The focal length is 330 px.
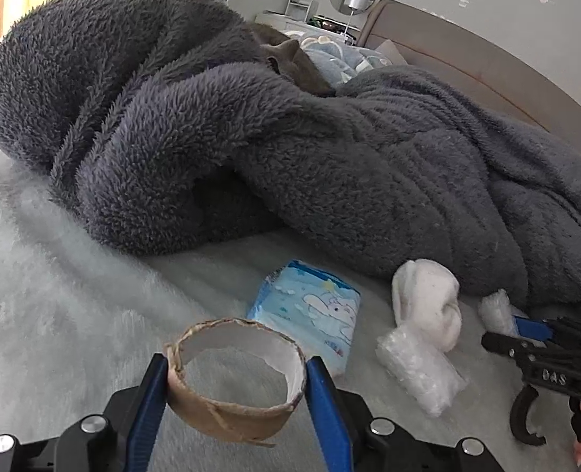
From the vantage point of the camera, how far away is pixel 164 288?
17.0 cm

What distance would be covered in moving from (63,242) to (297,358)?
0.16 meters

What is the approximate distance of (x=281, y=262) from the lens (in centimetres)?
23.3

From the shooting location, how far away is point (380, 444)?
0.06 meters

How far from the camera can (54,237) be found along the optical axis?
16.8 cm

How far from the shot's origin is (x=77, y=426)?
0.181 ft

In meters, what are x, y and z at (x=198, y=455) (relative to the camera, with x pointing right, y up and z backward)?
(-0.034, -0.087, -0.105)

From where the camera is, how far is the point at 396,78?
435 millimetres

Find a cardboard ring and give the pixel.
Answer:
(237, 390)

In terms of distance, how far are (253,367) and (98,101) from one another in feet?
0.59

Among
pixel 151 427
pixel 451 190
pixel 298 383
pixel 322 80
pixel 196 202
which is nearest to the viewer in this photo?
pixel 151 427

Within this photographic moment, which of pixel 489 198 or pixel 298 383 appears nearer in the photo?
pixel 298 383

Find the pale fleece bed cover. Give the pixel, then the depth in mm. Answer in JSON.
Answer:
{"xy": [38, 300], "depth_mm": 132}

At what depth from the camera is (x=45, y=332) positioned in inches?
4.75

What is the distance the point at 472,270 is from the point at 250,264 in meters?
0.21

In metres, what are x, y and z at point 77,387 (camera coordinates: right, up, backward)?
(-0.091, -0.064, -0.107)

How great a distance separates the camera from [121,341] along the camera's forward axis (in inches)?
5.25

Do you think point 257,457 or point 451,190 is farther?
point 451,190

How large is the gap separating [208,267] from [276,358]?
9.4 cm
